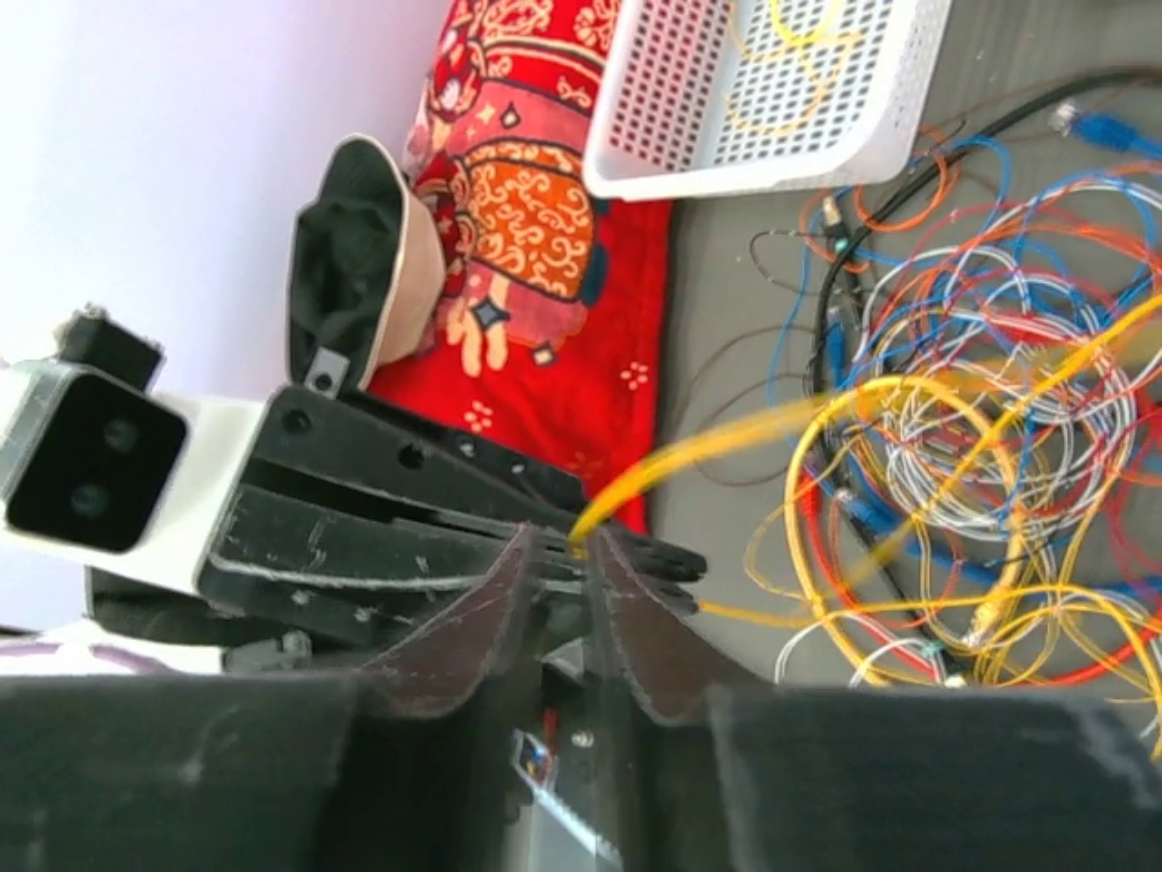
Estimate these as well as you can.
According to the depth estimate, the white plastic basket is 60.8 cm from the camera.
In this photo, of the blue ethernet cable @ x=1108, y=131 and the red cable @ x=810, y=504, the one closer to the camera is the blue ethernet cable.
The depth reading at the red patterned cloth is 58.4 cm.
